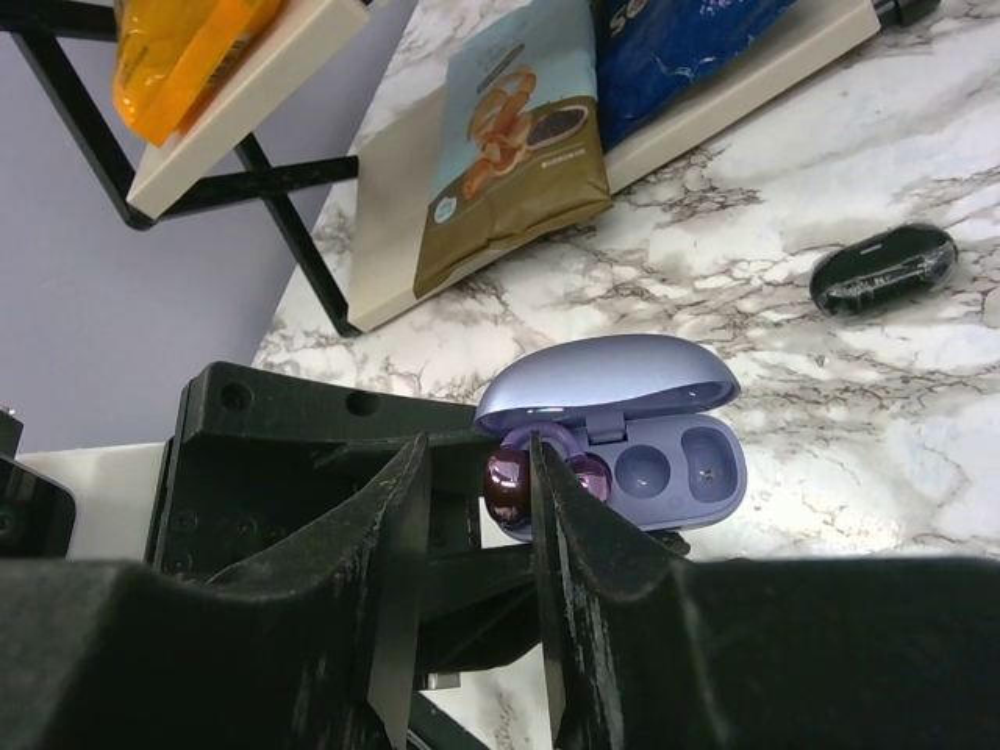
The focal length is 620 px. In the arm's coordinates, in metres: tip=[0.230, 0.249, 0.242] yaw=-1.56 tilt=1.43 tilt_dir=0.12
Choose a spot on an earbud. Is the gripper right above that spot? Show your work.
Earbud: at (508, 485)
Where the gripper would land: (498, 468)
Gap right in the image ≈ 0.002 m
Gap up in the image ≈ -0.005 m
Image right, in the arm's axes = (cos(yaw), sin(yaw)) = (cos(-1.56), sin(-1.56)) = (0.011, -1.000)
Image up, in the arm's axes = (-sin(yaw), cos(yaw)) = (1.000, 0.011)
Move = gap right × image right + gap up × image up = 0.002 × (0.011, -1.000) + (-0.005) × (1.000, 0.011) = (-0.005, -0.002) m
Target = tip + move = (0.230, 0.249) + (-0.005, -0.002) = (0.225, 0.247) m
Length of the move = √((-0.005)² + (-0.002)²) = 0.005 m
Lined up (within 0.02 m)? 0.005 < 0.02, so yes
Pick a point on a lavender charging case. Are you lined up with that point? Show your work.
Lavender charging case: at (633, 397)
Where the gripper would land: (498, 468)
Gap right in the image ≈ 0.040 m
Gap up in the image ≈ 0.005 m
Image right, in the arm's axes = (cos(yaw), sin(yaw)) = (cos(-1.56), sin(-1.56)) = (0.011, -1.000)
Image up, in the arm's axes = (-sin(yaw), cos(yaw)) = (1.000, 0.011)
Move = gap right × image right + gap up × image up = 0.040 × (0.011, -1.000) + 0.005 × (1.000, 0.011) = (0.005, -0.040) m
Target = tip + move = (0.230, 0.249) + (0.005, -0.040) = (0.235, 0.209) m
Length of the move = √(0.005² + (-0.040)²) = 0.040 m
Lined up (within 0.02 m)? 0.040 ≥ 0.02, so no
